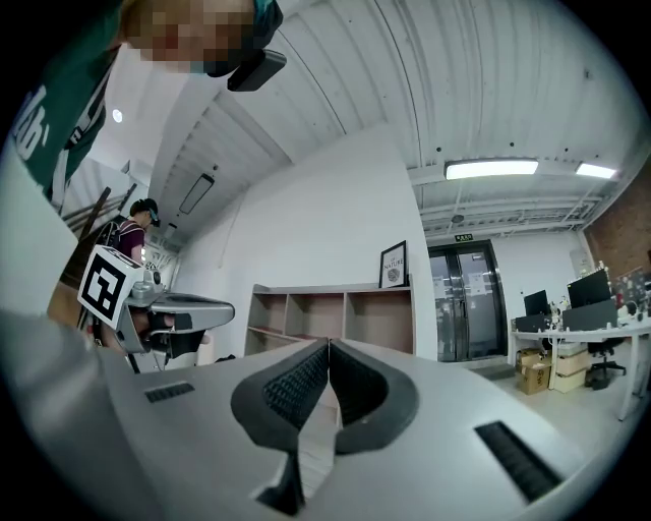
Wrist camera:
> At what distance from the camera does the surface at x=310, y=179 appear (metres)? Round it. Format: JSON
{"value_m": 1.3}
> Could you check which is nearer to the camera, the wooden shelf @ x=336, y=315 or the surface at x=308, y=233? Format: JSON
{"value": "wooden shelf @ x=336, y=315"}
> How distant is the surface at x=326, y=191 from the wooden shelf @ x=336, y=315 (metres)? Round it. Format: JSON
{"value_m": 0.9}
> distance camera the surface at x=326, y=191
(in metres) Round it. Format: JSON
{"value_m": 1.1}
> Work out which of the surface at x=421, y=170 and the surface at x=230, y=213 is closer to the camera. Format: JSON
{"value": "surface at x=421, y=170"}
